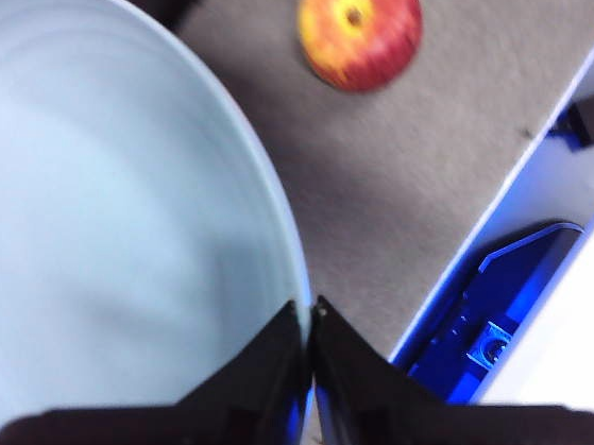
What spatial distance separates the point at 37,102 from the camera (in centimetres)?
19.1

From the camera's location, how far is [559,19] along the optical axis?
29.2 cm

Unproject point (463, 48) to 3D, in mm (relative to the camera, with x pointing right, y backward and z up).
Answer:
(106, -303, 111)

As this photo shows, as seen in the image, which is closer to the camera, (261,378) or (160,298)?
(261,378)

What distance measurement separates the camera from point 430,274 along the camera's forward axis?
0.946 feet

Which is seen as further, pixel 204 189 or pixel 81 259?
pixel 81 259

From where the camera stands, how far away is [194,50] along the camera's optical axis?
346 mm

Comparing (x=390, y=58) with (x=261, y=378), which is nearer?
(x=261, y=378)

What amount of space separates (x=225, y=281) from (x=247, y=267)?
0.015 meters

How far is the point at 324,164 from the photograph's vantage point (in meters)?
0.312

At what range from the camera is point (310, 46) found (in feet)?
0.871

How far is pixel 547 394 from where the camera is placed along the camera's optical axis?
0.273 meters

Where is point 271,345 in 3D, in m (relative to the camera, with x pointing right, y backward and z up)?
(-0.005, -0.101, -0.026)

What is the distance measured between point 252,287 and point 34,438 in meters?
0.108

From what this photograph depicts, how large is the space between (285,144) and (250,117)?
33mm

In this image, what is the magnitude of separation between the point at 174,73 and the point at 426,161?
0.612 feet

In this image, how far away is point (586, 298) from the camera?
27.5cm

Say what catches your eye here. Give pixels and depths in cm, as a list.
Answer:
- plate (99, 226): 19.2 cm
